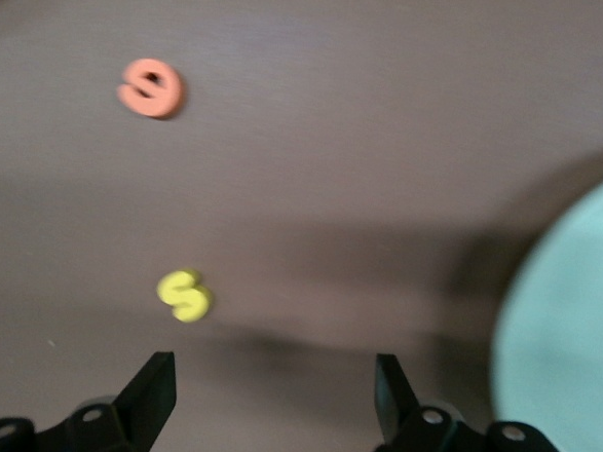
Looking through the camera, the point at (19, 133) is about 0.200 m away.
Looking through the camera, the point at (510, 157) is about 0.183 m away.
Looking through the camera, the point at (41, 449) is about 0.104 m away.
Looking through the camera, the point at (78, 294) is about 0.212 m away.
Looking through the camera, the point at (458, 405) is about 0.204 m away.
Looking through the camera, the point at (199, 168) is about 0.196 m away.
